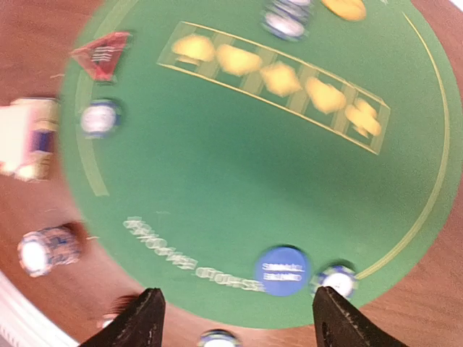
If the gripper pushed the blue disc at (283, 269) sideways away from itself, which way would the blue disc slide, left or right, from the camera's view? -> right
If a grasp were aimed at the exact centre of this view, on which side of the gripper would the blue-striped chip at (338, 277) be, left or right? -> right
